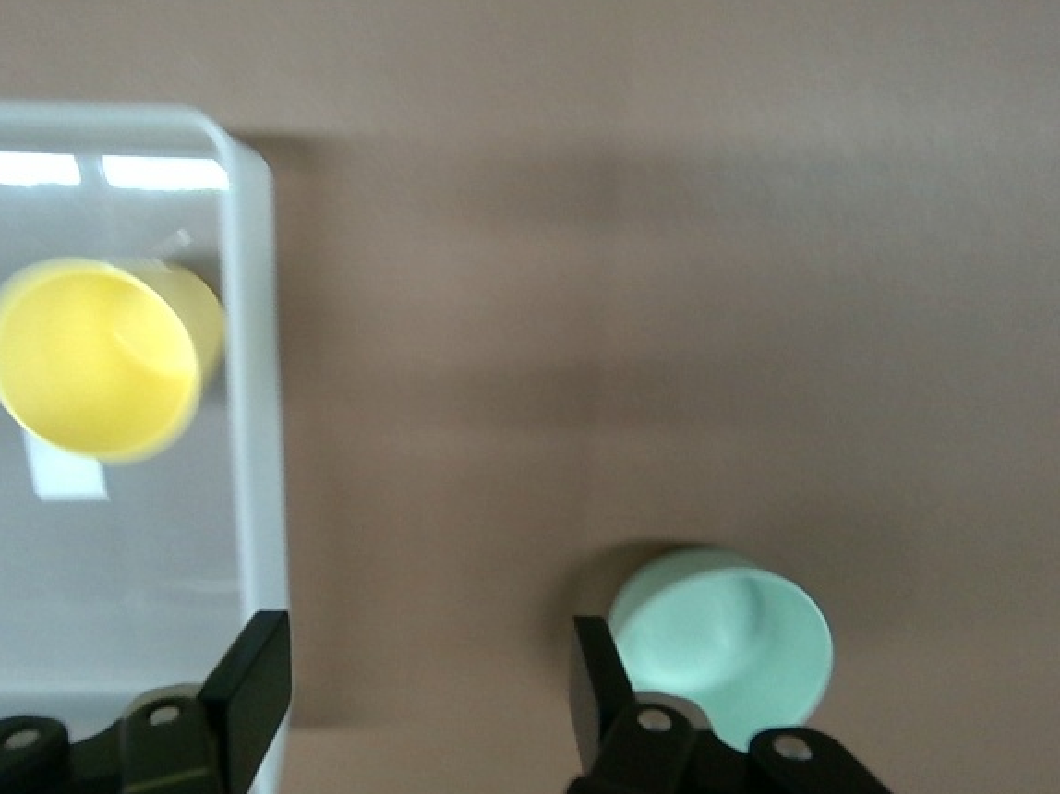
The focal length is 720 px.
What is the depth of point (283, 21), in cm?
31.1
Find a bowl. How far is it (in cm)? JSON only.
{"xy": [724, 639], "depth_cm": 41.6}
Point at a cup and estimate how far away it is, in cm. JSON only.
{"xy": [96, 357], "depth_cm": 31.4}
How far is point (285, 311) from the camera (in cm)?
34.9
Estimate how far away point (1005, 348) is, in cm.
37.3
